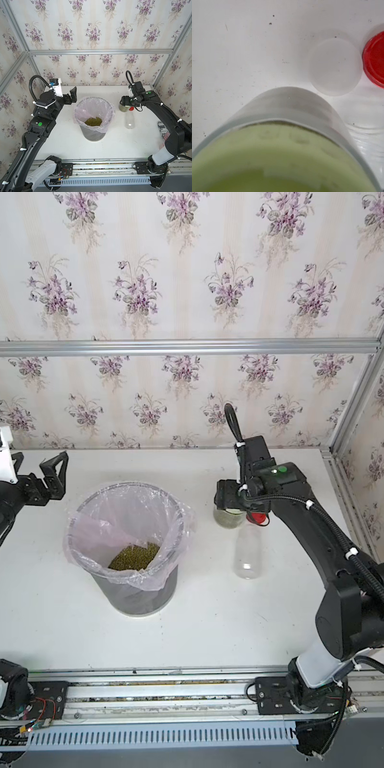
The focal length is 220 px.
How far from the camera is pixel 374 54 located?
25.9cm

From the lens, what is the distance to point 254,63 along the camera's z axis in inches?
11.49

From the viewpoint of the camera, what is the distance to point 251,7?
0.292 metres

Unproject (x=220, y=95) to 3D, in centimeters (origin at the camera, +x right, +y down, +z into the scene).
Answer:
(-9.4, -0.2, 30.0)

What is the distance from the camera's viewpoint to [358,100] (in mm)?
272

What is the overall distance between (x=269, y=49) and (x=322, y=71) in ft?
0.252

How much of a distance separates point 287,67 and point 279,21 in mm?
59

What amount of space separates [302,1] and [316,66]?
83 mm

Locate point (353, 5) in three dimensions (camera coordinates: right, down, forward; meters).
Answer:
(0.083, -0.108, 0.273)

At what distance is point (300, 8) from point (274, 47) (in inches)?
2.32

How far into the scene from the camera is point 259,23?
29.0 cm

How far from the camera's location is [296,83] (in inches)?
11.18

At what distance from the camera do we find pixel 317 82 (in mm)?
278

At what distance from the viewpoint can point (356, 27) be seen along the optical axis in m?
0.272

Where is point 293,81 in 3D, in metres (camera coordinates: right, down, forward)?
(0.007, -0.018, 0.285)

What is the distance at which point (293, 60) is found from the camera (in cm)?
28.4

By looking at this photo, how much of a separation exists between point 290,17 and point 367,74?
0.392 ft
